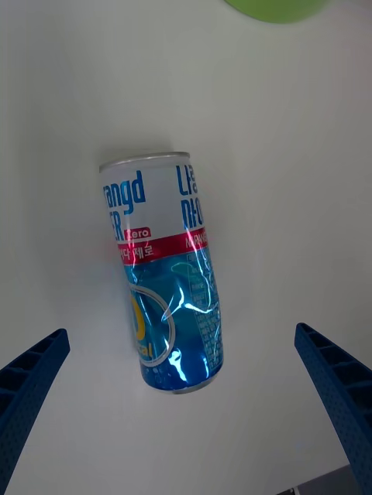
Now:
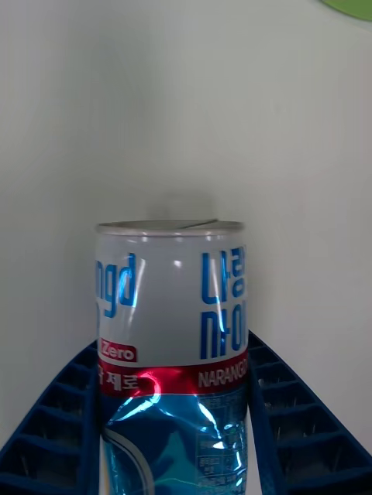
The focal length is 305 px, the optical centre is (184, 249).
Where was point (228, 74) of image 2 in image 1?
[178, 64]
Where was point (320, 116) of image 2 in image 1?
[244, 91]
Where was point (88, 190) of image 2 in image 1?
[90, 148]
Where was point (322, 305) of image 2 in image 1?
[256, 223]
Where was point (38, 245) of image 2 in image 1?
[58, 188]
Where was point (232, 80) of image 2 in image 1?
[182, 68]
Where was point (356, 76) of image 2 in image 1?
[267, 63]
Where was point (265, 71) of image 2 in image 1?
[204, 61]
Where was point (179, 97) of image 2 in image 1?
[146, 81]
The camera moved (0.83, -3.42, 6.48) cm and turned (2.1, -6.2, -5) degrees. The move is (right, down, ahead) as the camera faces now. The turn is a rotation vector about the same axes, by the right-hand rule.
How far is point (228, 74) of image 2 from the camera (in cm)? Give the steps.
Same point in image 1: (178, 64)
Lens distortion: small
Without the rotation = (178, 64) rotated by (-2.1, 6.2, 5) degrees = (226, 79)
Disparity in y = 79 - 74 = 5 px, too small to triangulate
Depth by eye ≈ 13.8 cm
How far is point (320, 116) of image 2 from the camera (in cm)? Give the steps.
Same point in image 1: (244, 91)
Lens distortion: small
Without the rotation = (244, 91) rotated by (-2.1, 6.2, 5) degrees = (291, 108)
Disparity in x = 291 - 320 = -29 px
Pixels from centre = 291 - 184 = 107 px
Depth = (focal length · move right - pixels from centre · move ahead) / disparity = (305 · 0.83 - 107 · 6.48) / (-29) = (253.15 - 693.36) / (-29) = -440.21 / (-29) = 15.2 cm
